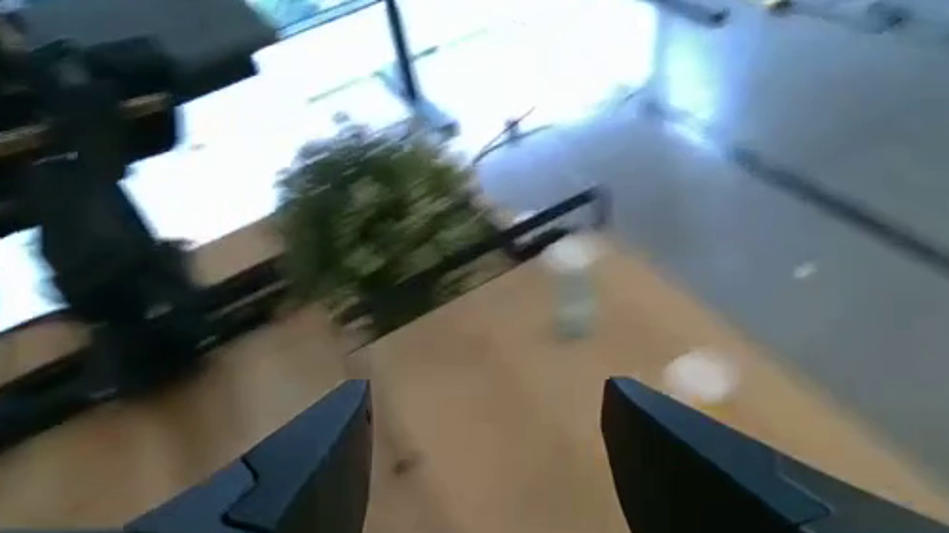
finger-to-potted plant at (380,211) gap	35 centimeters
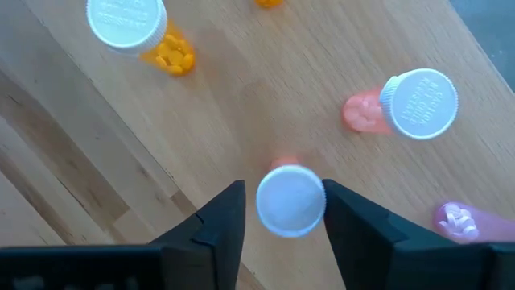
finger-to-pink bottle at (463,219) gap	12 centimeters
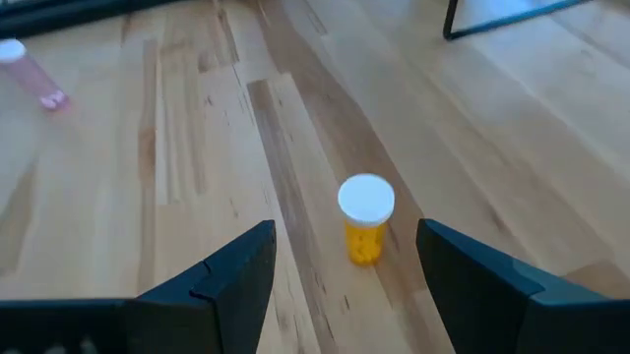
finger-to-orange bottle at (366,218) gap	3 centimeters
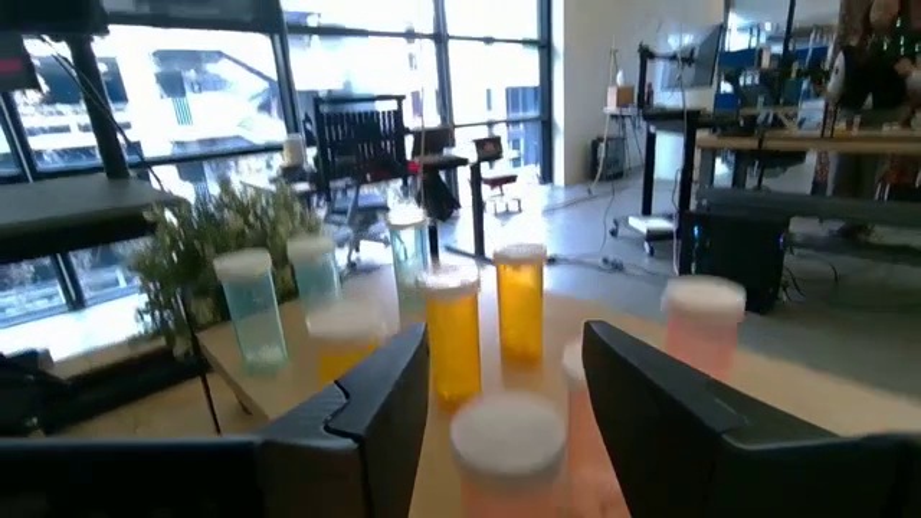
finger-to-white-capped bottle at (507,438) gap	2 centimeters
